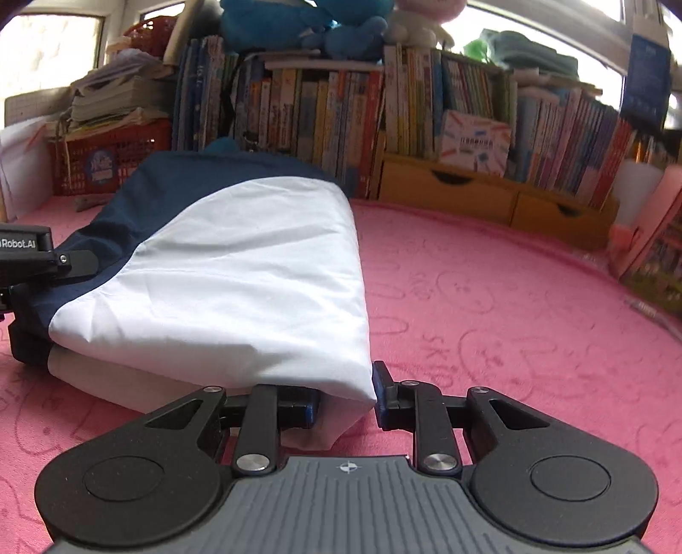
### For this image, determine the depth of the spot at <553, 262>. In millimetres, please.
Estimated at 411 mm.

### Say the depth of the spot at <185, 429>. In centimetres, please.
Close to 6.2 cm.

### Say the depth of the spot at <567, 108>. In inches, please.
Looks like 15.9 in.

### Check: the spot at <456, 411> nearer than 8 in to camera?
yes

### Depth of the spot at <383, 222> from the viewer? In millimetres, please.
I'd estimate 440 mm.

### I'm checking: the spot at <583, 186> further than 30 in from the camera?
no

